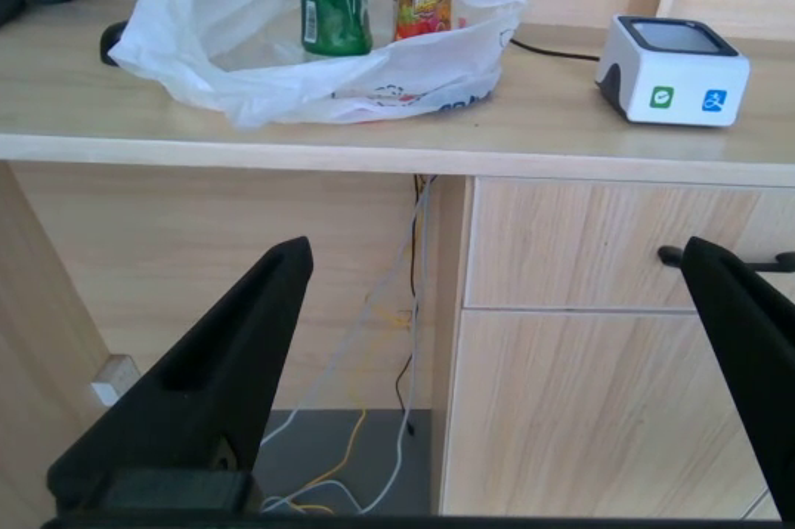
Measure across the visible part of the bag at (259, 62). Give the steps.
Real span ≈ 28.9 cm
Endpoints: (118, 62), (500, 62)
Span in the image = 500 - 118 = 382 px
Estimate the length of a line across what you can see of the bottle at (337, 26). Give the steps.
Real span ≈ 6.2 cm
Endpoints: (303, 26), (370, 26)
Span in the image = 370 - 303 = 67 px
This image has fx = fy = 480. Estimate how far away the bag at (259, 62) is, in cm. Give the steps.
Depth = focal length * real span / span in the image = 480 * 28.9 / 382 = 36.3 cm
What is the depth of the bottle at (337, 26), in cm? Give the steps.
Depth = focal length * real span / span in the image = 480 * 6.2 / 67 = 44.4 cm
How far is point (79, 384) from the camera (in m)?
1.012
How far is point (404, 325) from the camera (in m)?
1.086
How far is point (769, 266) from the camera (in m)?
0.422
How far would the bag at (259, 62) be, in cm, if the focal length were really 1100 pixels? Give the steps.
Depth = focal length * real span / span in the image = 1100 * 28.9 / 382 = 83.2 cm
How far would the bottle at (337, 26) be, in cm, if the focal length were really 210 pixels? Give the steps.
Depth = focal length * real span / span in the image = 210 * 6.2 / 67 = 19.4 cm
